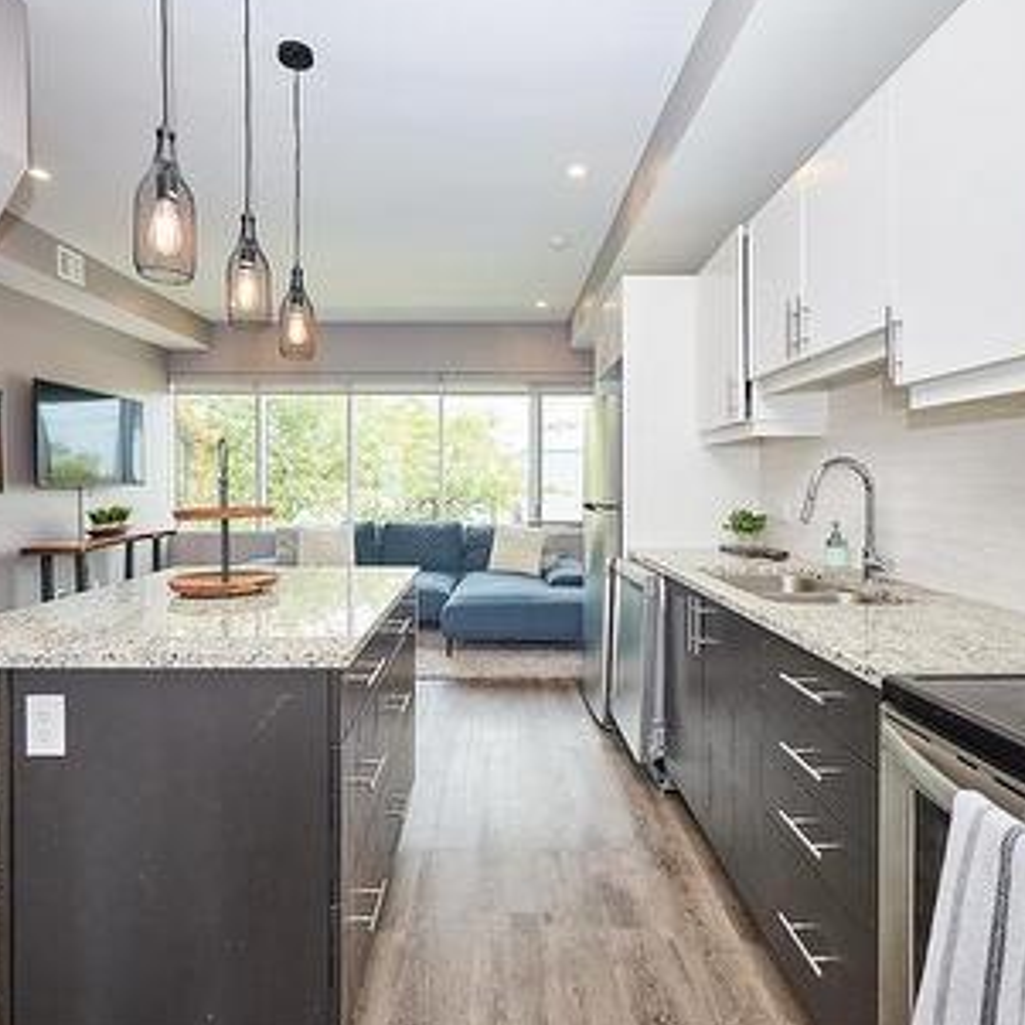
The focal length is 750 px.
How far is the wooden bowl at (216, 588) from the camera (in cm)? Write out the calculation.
Opposite edges: (168, 586), (276, 584)
True span: about 29.5 cm
Apparent span = sqrt((276 - 168)^2 + (586 - 584)^2) = 108 px
Depth = focal length * true span / apparent span = 750 * 29.5 / 108 = 204.9 cm
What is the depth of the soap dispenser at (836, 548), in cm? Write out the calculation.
Opposite edges: (836, 520), (836, 570)
True span: about 17.8 cm
Apparent span = 570 - 520 = 50 px
Depth = focal length * true span / apparent span = 750 * 17.8 / 50 = 267.0 cm
